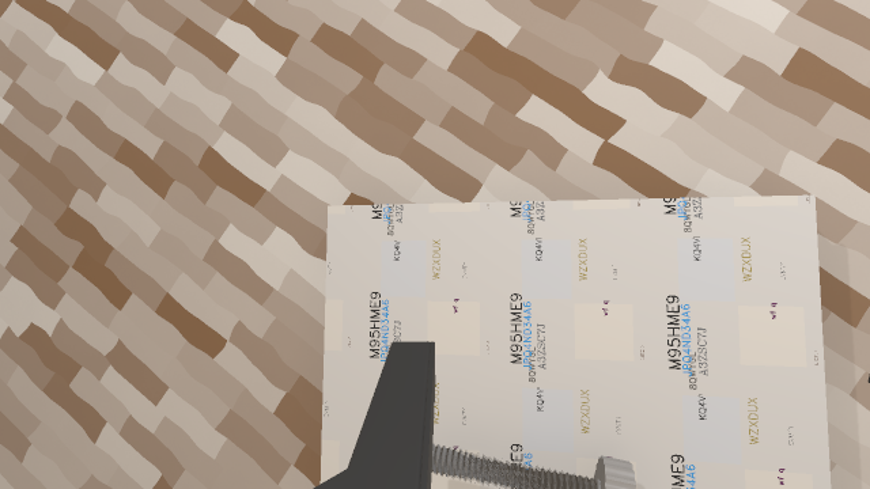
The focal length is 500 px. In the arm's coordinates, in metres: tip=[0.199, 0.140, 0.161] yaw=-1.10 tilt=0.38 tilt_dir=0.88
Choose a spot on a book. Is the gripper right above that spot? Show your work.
Book: pixel (590, 334)
Going straight down, the gripper lands at: (598, 329)
Offset right in the picture ~ -0.002 m
Offset up in the picture ~ -0.002 m
Picture right, in the arm's axes = (cos(yaw), sin(yaw)) = (cos(-1.10), sin(-1.10)) = (0.454, -0.891)
Picture up, in the arm's axes = (-sin(yaw), cos(yaw)) = (0.891, 0.454)
Move = offset right * picture right + offset up * picture up = -0.002 * (0.454, -0.891) + (-0.002) * (0.891, 0.454) = (-0.003, 0.001) m
Goal = tip + move = (0.199, 0.140) + (-0.003, 0.001) = (0.196, 0.141) m
Length of the move = sqrt((-0.003)**2 + 0.001**2) = 0.003 m
Lined up (within 0.02 m)? 0.003 < 0.02, so yes
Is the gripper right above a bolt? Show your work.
Bolt: pixel (528, 477)
Going straight down, the gripper lands at: (598, 329)
Offset right in the picture ~ -0.026 m
Offset up in the picture ~ -0.046 m
Picture right, in the arm's axes = (cos(yaw), sin(yaw)) = (cos(-1.10), sin(-1.10)) = (0.454, -0.891)
Picture up, in the arm's axes = (-sin(yaw), cos(yaw)) = (0.891, 0.454)
Move = offset right * picture right + offset up * picture up = -0.026 * (0.454, -0.891) + (-0.046) * (0.891, 0.454) = (-0.053, 0.002) m
Goal = tip + move = (0.199, 0.140) + (-0.053, 0.002) = (0.146, 0.142) m
Length of the move = sqrt((-0.053)**2 + 0.002**2) = 0.053 m
Lined up (within 0.02 m)? 0.053 >= 0.02, so no
